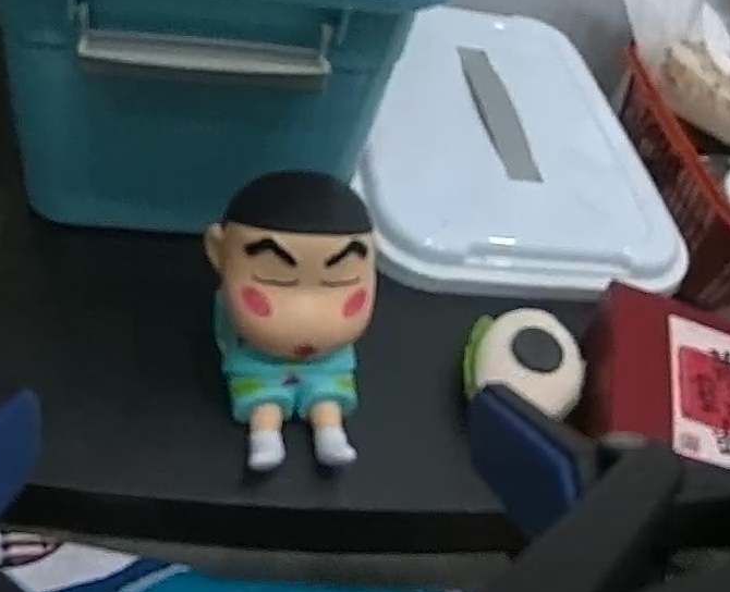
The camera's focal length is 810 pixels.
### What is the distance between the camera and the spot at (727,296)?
From the viewpoint of this photo, the spot at (727,296) is 50.1 centimetres away.

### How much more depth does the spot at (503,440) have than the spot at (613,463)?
Relative to the camera, the spot at (503,440) is deeper than the spot at (613,463) by 2.7 centimetres.

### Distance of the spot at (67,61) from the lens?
The depth of the spot at (67,61) is 29.4 centimetres.

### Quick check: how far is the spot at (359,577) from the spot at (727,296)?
The spot at (359,577) and the spot at (727,296) are 32.0 centimetres apart.

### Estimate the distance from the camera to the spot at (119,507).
The estimated depth of the spot at (119,507) from the camera is 29.4 centimetres.

